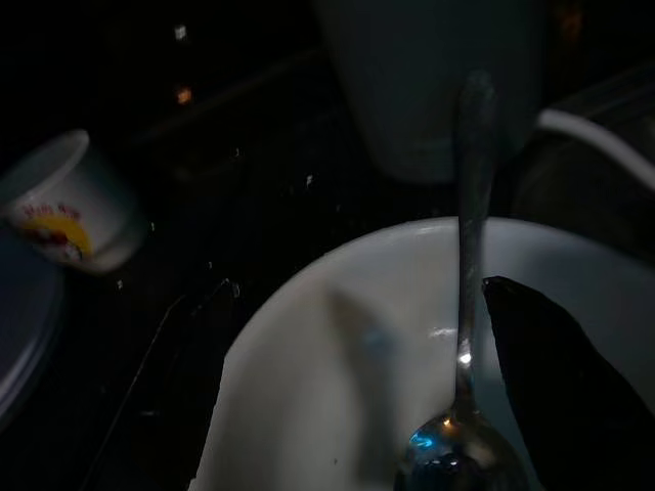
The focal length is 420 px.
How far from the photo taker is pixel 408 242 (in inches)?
5.92

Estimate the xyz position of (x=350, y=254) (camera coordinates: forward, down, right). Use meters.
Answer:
(0.155, 0.004, 0.008)

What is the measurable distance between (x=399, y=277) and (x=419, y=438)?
5.8 centimetres

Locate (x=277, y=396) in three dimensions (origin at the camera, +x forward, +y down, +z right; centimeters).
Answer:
(14.9, 5.5, -1.9)

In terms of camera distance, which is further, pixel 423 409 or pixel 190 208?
pixel 190 208

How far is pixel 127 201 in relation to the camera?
11.95 inches

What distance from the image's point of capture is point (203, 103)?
34.0cm

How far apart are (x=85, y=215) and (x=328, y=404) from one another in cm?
22.3

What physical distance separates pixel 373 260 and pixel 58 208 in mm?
230

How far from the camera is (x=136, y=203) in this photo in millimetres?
313

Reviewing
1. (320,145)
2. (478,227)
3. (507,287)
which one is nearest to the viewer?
(507,287)

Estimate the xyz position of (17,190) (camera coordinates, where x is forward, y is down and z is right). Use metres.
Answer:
(0.285, -0.037, -0.215)

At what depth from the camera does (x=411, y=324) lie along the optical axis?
6.51 inches

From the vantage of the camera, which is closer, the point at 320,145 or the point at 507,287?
the point at 507,287

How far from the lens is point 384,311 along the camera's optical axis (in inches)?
6.45

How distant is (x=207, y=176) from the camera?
0.344 m

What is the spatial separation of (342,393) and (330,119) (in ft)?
0.796

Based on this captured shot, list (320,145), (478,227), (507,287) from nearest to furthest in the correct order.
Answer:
(507,287) < (478,227) < (320,145)

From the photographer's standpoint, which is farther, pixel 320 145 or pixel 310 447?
pixel 320 145

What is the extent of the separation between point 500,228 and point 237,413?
0.345ft

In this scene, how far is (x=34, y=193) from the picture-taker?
0.868 ft

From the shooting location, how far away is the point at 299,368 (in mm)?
156

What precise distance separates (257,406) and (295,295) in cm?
4.0
